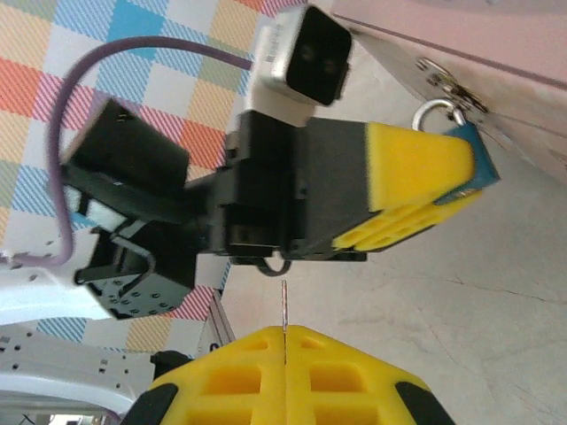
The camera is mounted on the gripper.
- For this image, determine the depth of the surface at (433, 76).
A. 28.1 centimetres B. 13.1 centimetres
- B.
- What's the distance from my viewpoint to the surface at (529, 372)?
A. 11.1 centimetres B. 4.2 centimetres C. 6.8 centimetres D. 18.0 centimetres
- D.
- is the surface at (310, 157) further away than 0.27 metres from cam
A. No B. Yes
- A.
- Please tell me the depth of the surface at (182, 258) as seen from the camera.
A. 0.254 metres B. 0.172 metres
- A.
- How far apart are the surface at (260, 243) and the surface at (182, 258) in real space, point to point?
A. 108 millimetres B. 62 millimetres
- A.
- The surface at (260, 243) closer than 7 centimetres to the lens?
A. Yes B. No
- B.
